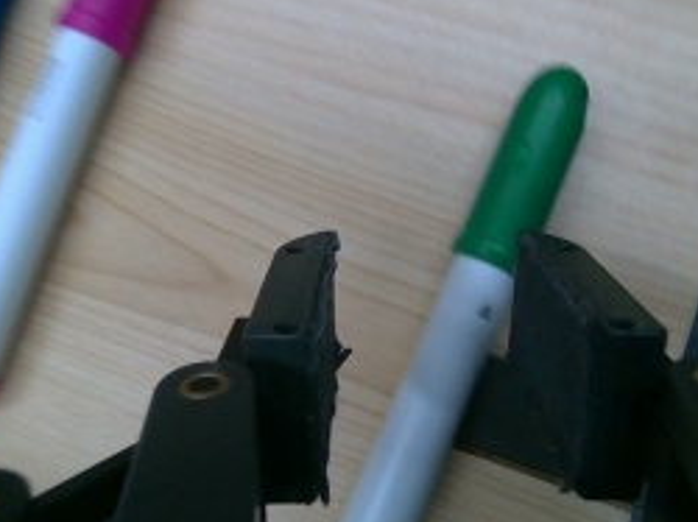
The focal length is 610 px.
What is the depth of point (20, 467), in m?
0.139
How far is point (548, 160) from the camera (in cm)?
13.0
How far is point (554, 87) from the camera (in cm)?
13.2
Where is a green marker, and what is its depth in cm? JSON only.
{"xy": [529, 171], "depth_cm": 13.0}
